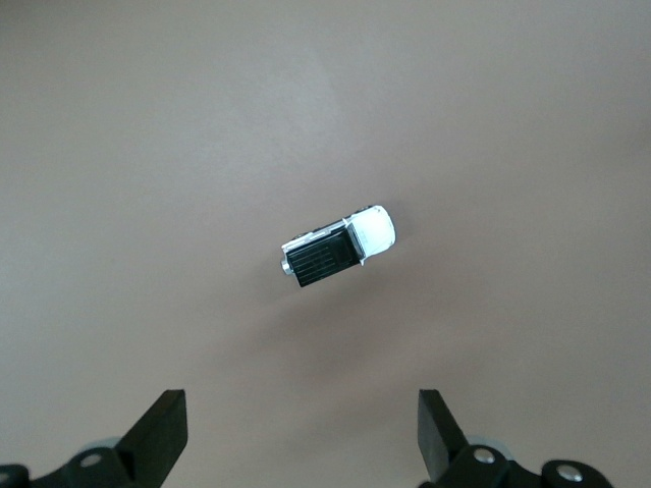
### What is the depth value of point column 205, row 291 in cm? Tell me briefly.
Close to 46.9 cm.

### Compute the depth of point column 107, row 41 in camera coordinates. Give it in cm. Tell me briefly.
Around 41.9 cm.

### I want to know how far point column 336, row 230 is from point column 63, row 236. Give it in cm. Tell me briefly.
Around 31.4 cm, point to point.

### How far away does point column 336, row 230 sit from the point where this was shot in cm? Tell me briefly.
Maybe 42.9 cm.

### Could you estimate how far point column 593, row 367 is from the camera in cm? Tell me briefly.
Depth: 50.3 cm.

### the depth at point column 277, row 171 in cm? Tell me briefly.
About 44.9 cm from the camera.

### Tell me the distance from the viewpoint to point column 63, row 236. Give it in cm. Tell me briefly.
Maybe 45.1 cm.

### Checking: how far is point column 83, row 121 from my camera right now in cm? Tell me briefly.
43.2 cm, roughly.

